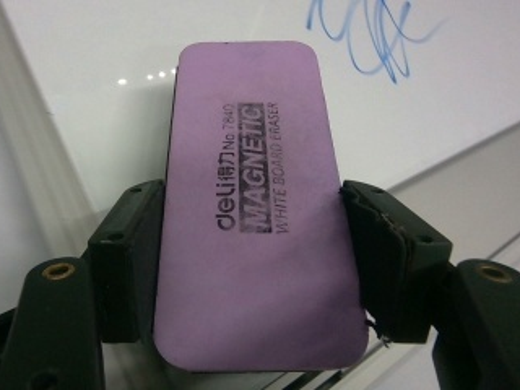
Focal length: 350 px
Query: Would moving the blue scribble rightward in the camera view bring it horizontally closer to the purple whiteboard eraser?
Result: no
Query: If this image were mirrored left-to-right, would the blue scribble then be to the left or right of the purple whiteboard eraser?
Result: left
Query: Rotating the picture 90 degrees counterclockwise, which would sit farther right, the purple whiteboard eraser or the blue scribble?
Result: the purple whiteboard eraser
Query: Suppose the image is rotated 180 degrees. Which of the purple whiteboard eraser or the blue scribble would end up nearer the bottom edge?
Result: the blue scribble
